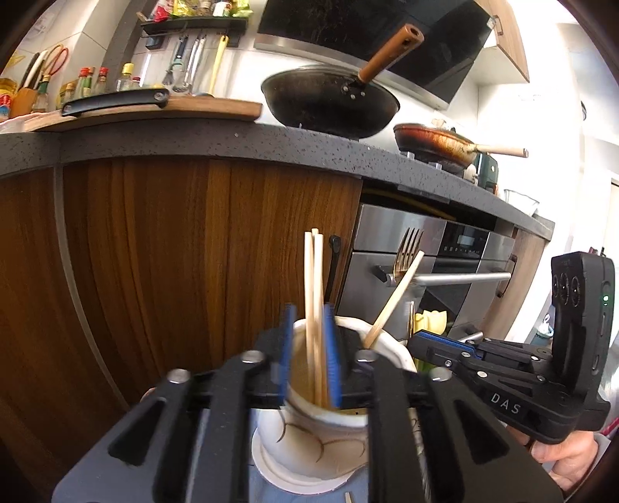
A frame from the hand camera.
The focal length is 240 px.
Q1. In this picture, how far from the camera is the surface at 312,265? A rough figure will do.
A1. In camera coordinates, the surface at 312,265 has a depth of 0.14 m.

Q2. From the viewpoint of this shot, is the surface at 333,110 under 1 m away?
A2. Yes.

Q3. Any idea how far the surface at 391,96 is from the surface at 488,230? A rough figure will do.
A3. The direct distance between the surface at 391,96 and the surface at 488,230 works out to 0.41 m.

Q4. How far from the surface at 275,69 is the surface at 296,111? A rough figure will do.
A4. The distance of the surface at 296,111 from the surface at 275,69 is about 0.42 m.

